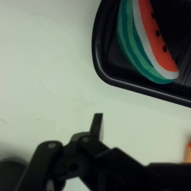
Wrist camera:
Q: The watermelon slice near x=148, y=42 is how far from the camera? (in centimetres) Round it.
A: 23 centimetres.
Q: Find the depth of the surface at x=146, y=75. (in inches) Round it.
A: That's 10 inches.
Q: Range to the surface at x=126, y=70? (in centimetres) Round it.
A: Somewhere near 29 centimetres.
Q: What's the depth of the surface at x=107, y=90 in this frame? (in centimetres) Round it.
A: Close to 31 centimetres.
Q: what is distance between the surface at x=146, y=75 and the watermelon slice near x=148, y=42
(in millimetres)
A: It's about 46 millimetres.
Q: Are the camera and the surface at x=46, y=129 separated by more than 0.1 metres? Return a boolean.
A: true
